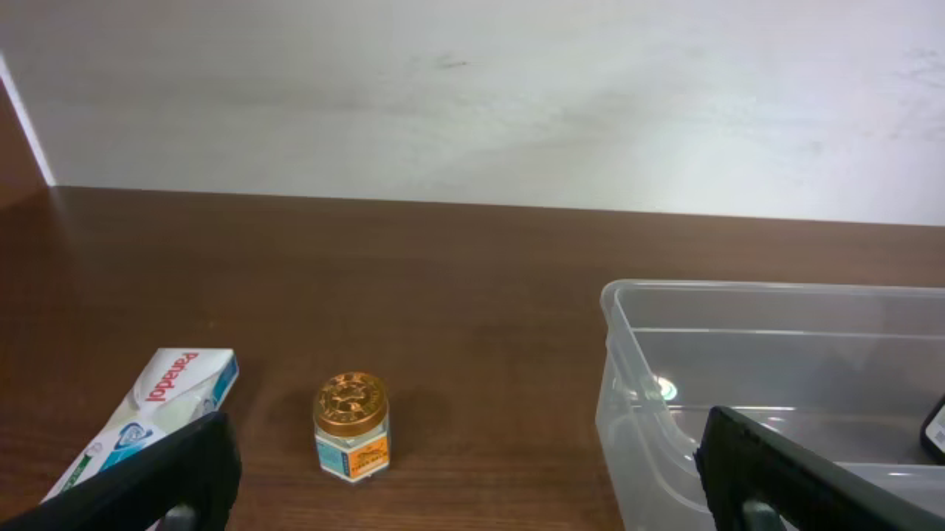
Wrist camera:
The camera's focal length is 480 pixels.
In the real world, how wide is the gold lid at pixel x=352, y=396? 3.9 cm.
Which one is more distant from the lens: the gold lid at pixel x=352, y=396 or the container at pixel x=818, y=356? The container.
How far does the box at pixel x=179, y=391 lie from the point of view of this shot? 28.2 cm.
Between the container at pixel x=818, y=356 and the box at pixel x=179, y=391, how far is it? 40.0 cm.
